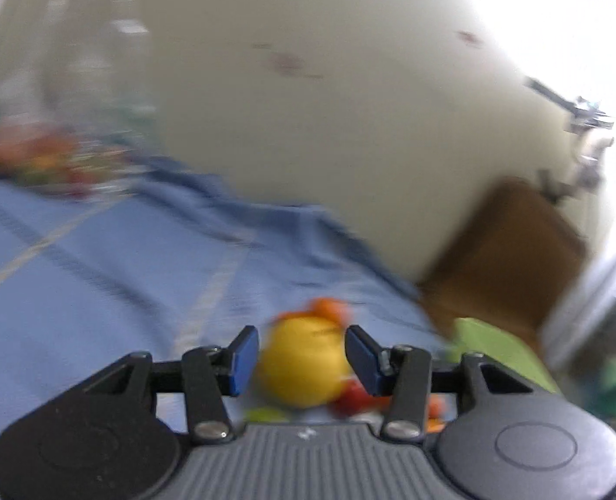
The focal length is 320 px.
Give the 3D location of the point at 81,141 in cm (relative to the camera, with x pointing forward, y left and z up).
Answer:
(27.0, 24.1, 11.7)

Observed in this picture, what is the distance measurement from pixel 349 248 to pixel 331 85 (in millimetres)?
234

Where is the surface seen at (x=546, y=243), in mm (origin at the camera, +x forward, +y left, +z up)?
(477, -436, 15)

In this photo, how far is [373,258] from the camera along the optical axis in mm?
491

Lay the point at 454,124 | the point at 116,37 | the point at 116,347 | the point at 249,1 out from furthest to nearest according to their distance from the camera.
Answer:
the point at 454,124, the point at 249,1, the point at 116,37, the point at 116,347

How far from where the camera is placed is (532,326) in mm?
596

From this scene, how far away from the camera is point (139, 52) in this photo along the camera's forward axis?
0.23m

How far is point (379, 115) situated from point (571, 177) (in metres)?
0.37

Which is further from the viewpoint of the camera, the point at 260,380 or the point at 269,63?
the point at 269,63

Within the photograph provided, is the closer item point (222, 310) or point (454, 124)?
point (222, 310)

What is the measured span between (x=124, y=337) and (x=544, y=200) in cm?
60.7

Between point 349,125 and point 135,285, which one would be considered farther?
point 349,125

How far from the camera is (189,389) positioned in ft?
0.24

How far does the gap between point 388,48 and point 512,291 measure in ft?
1.58

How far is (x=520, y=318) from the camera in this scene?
1.883 ft

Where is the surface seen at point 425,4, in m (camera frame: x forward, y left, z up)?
(0.320, -0.157, 0.330)

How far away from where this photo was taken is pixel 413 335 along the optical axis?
0.40 meters

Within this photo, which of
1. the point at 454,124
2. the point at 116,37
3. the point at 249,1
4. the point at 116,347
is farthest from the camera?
the point at 454,124

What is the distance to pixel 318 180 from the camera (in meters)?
0.45

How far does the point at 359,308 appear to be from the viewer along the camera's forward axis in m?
0.39

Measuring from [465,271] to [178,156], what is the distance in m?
0.49

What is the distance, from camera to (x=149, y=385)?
0.255ft

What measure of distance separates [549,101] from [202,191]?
0.56 metres
